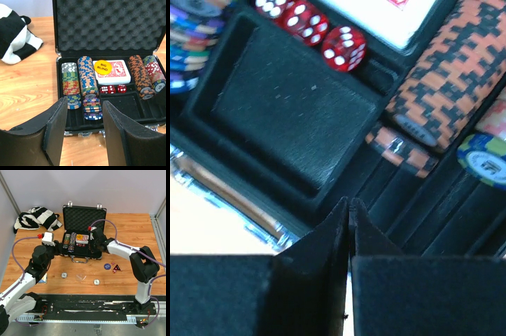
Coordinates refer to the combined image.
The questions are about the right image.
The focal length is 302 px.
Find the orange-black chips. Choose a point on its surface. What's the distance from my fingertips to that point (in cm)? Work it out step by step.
Where the fingertips would meet: pixel (352, 206), depth ≈ 14.9 cm
Orange-black chips: pixel (469, 63), depth ≈ 13.6 cm
Forward = object depth - fingertip depth = 13.6 - 14.9 = -1.3 cm
Right of the fingertips ≈ 5.4 cm
Down from the fingertips ≈ -6.6 cm
Total distance = √(forward² + right² + down²) = √((-1.3)² + 5.4² + (-6.6)²) = 8.6 cm
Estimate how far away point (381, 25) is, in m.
0.16
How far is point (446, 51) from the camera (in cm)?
14.0
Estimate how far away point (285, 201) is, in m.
0.18
